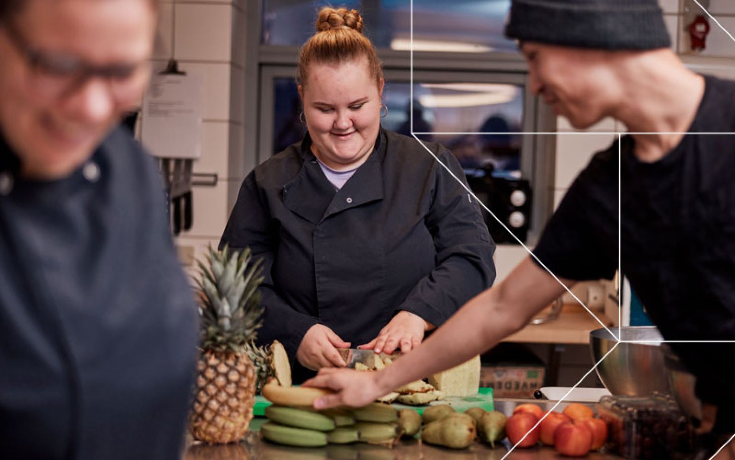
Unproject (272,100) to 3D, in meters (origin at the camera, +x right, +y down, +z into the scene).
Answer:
(-0.41, -0.55, 3.73)

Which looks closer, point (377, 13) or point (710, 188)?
point (710, 188)

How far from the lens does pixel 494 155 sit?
12.1 ft

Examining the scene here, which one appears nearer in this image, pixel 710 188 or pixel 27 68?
pixel 27 68

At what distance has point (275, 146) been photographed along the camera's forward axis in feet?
12.4

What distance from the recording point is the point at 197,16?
3.32m

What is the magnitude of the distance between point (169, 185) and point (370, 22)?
1142 millimetres

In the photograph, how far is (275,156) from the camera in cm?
195

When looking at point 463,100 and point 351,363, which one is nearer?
point 351,363

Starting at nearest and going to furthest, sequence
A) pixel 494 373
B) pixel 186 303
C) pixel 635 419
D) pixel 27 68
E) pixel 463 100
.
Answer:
pixel 27 68 < pixel 186 303 < pixel 635 419 < pixel 494 373 < pixel 463 100

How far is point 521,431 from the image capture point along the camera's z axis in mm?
1359

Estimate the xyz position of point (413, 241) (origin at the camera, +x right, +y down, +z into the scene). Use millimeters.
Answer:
(96, 24, 1842)

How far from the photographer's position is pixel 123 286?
2.81 ft

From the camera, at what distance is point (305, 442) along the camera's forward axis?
1.36 meters

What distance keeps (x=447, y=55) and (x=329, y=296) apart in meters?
2.05

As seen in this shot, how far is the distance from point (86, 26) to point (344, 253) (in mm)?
1140

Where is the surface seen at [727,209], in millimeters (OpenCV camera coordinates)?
(434, -25, 1057)

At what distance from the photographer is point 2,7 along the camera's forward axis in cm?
72

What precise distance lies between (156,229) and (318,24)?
1.08 meters

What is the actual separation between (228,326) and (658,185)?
2.20 ft

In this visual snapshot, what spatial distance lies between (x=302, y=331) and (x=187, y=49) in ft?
6.34

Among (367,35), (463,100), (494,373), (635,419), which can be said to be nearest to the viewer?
(635,419)

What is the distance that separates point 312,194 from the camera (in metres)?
1.85
